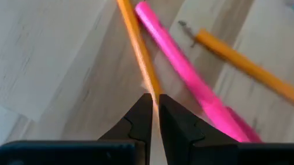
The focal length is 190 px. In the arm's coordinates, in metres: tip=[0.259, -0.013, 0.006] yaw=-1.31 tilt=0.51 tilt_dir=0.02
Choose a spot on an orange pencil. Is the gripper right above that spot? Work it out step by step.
Orange pencil: pixel (130, 23)
Where the gripper would land: (154, 104)
Error right in the image ~ -0.015 m
Error up in the image ~ 0.051 m
Image right, in the arm's axes = (cos(yaw), sin(yaw)) = (cos(-1.31), sin(-1.31)) = (0.258, -0.966)
Image up, in the arm's axes = (-sin(yaw), cos(yaw)) = (0.966, 0.258)
Move = error right * image right + error up * image up = -0.015 * (0.258, -0.966) + 0.051 * (0.966, 0.258) = (0.045, 0.028) m
Goal = tip + move = (0.259, -0.013) + (0.045, 0.028) = (0.304, 0.015) m
Length of the move = sqrt(0.045**2 + 0.028**2) = 0.053 m
Lined up (within 0.02 m)? 0.053 >= 0.02, so no
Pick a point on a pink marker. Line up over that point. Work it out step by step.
Pink marker: pixel (186, 70)
Where the gripper would land: (154, 104)
Error right in the image ~ 0.019 m
Error up in the image ~ 0.022 m
Image right, in the arm's axes = (cos(yaw), sin(yaw)) = (cos(-1.31), sin(-1.31)) = (0.258, -0.966)
Image up, in the arm's axes = (-sin(yaw), cos(yaw)) = (0.966, 0.258)
Move = error right * image right + error up * image up = 0.019 * (0.258, -0.966) + 0.022 * (0.966, 0.258) = (0.026, -0.013) m
Goal = tip + move = (0.259, -0.013) + (0.026, -0.013) = (0.285, -0.026) m
Length of the move = sqrt(0.026**2 + (-0.013)**2) = 0.029 m
Lined up to begin with (within 0.02 m)? 0.029 >= 0.02, so no
